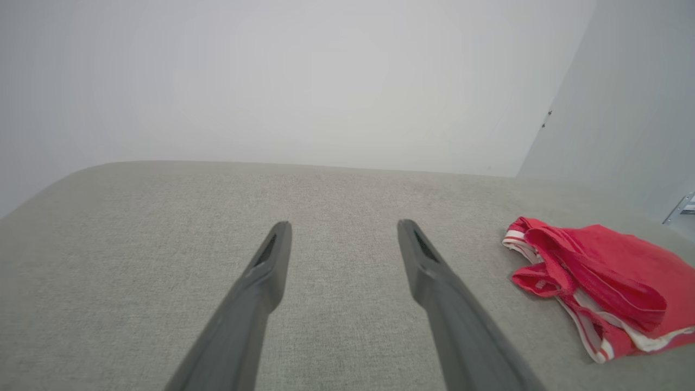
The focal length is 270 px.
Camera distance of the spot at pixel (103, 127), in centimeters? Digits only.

53.3

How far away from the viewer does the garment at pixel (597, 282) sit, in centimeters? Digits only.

23.5

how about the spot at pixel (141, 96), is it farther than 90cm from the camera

no

